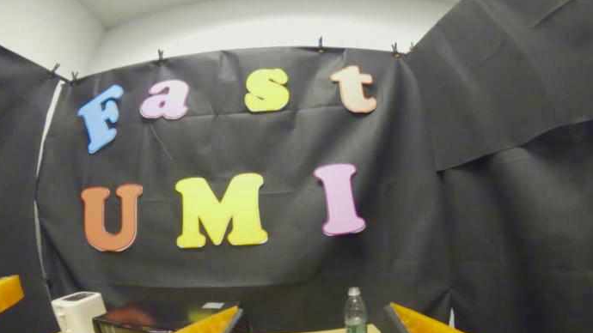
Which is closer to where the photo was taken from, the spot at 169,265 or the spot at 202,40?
the spot at 169,265

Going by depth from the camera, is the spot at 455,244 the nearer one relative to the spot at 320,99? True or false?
true

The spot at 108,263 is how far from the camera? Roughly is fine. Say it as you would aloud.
ninety centimetres

